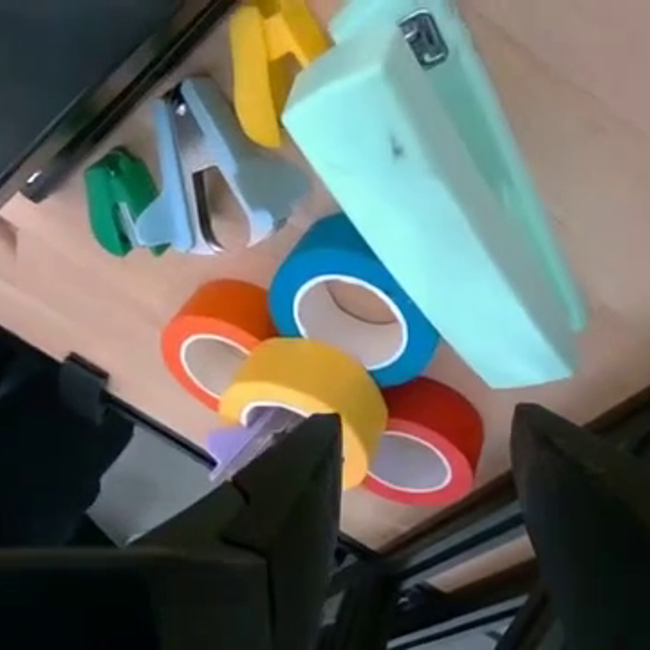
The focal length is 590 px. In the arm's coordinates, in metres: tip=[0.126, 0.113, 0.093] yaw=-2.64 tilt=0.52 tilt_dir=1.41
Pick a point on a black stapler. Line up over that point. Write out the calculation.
Black stapler: pixel (51, 65)
Going straight down, the gripper lands at: (483, 261)
Gap right in the image ≈ -0.114 m
Gap up in the image ≈ 0.035 m
Image right, in the arm's axes = (cos(yaw), sin(yaw)) = (cos(-2.64), sin(-2.64)) = (-0.877, -0.481)
Image up, in the arm's axes = (-sin(yaw), cos(yaw)) = (0.481, -0.877)
Move = gap right × image right + gap up × image up = -0.114 × (-0.877, -0.481) + 0.035 × (0.481, -0.877) = (0.117, 0.024) m
Goal = tip + move = (0.126, 0.113) + (0.117, 0.024) = (0.243, 0.137) m
Length of the move = √(0.117² + 0.024²) = 0.119 m
Already lined up (within 0.02 m)? 0.119 ≥ 0.02, so no
